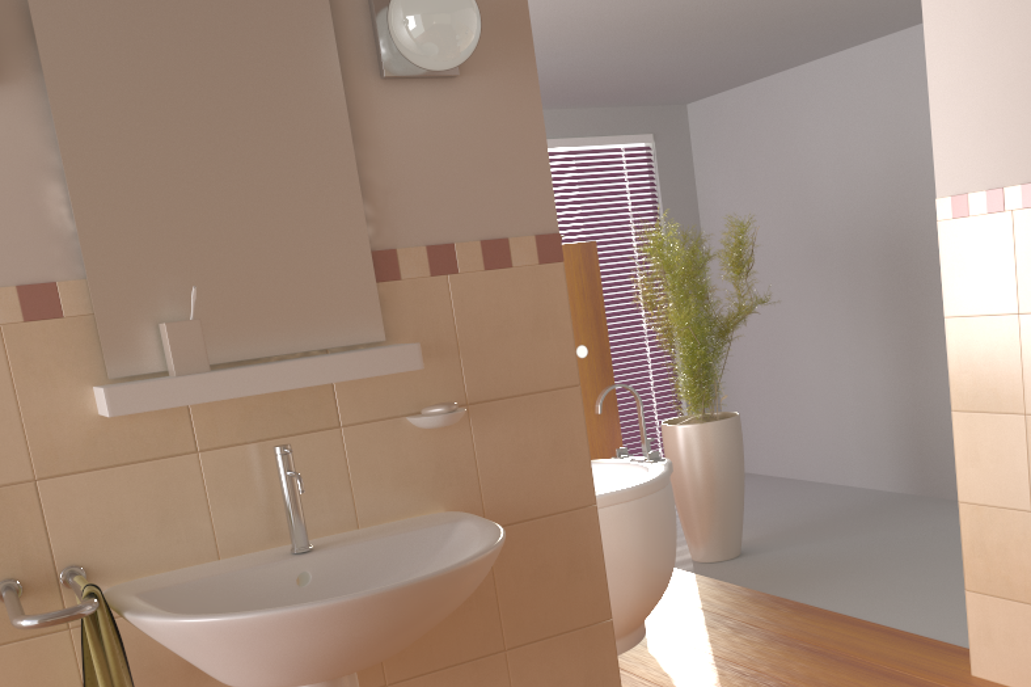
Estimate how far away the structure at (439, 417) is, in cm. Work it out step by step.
Edges: (405, 419), (466, 412)
Real size ~ 12.2 cm
Apparent size = sqrt((466 - 405)**2 + (419 - 412)**2) = 61 px
Focal length ~ 1160 px
Depth = focal length * real size / apparent size = 1160 * 12.2 / 61 = 232.0 cm
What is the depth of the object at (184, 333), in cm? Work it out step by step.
Edges: (191, 288), (205, 372)
Real size ~ 14.9 cm
Apparent size = sqrt((205 - 191)**2 + (372 - 288)**2) = 85 px
Depth = focal length * real size / apparent size = 1160 * 14.9 / 85 = 203.3 cm
